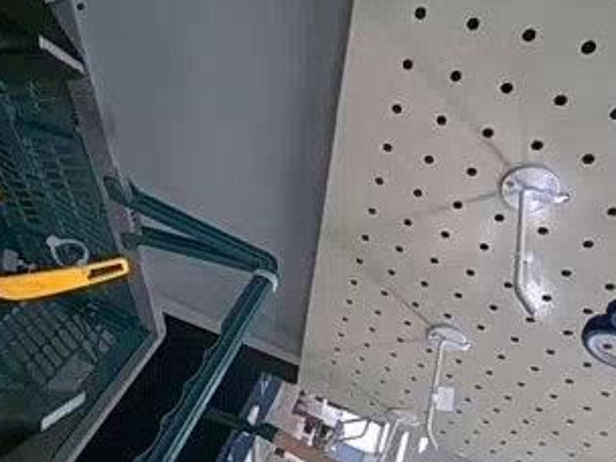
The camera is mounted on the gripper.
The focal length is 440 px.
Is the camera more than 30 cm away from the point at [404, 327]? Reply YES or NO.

YES.

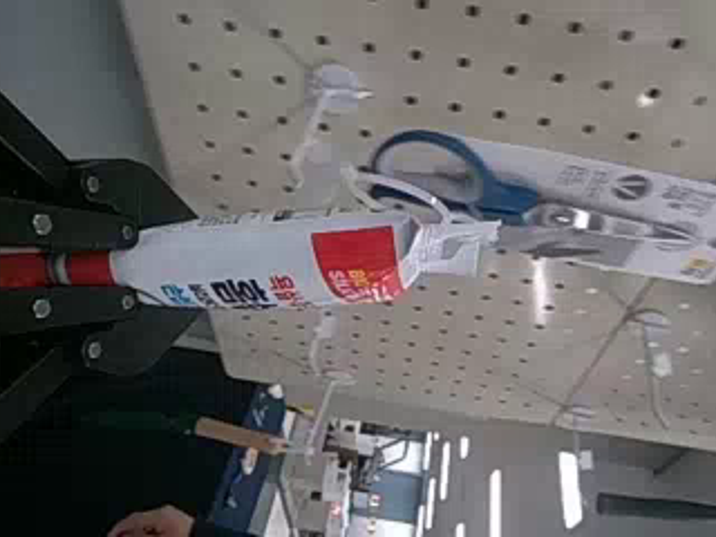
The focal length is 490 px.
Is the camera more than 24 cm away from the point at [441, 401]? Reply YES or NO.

YES.

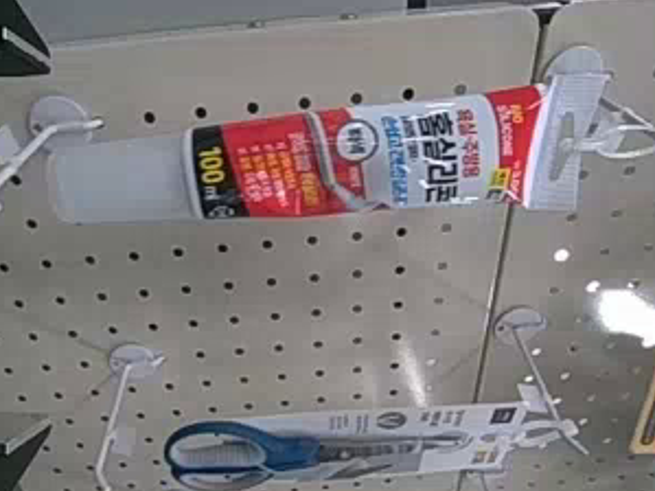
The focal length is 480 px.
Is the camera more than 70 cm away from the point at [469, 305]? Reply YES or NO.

NO.

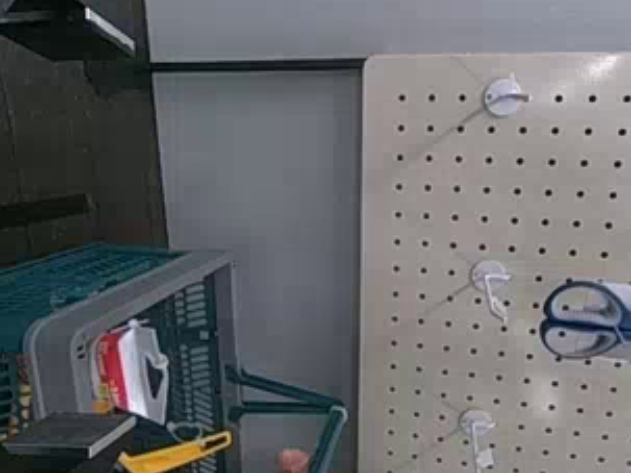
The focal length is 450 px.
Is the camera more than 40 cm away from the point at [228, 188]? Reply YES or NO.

YES.

